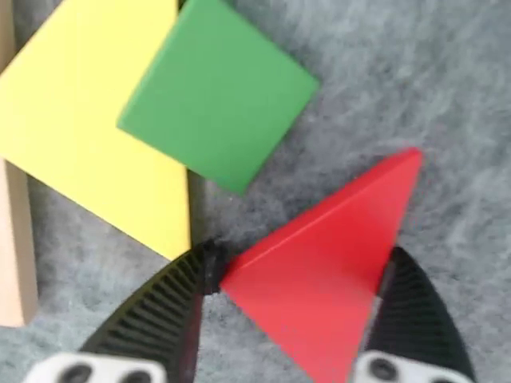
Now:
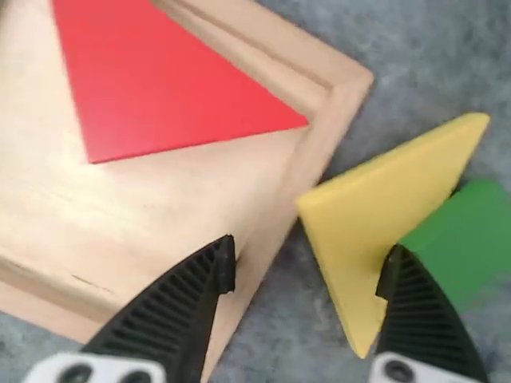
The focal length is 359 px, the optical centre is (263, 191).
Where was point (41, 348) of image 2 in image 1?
out of view
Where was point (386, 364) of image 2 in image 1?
on the gripper
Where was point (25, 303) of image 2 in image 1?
out of view
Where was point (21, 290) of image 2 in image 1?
out of view
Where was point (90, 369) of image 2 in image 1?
on the gripper
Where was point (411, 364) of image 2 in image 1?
on the gripper
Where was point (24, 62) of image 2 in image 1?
out of view
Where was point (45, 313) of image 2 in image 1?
out of view
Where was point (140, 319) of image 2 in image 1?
on the gripper
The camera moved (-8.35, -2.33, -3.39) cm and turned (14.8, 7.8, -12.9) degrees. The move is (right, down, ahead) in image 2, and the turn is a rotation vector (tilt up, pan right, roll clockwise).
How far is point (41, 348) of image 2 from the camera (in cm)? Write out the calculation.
Same point in image 1: out of view, so can't triangulate
Depth by eye ≈ 13.1 cm
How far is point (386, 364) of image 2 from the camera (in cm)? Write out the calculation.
Same point in image 1: it moves with the camera, so can't triangulate
Depth by eye ≈ 7.4 cm
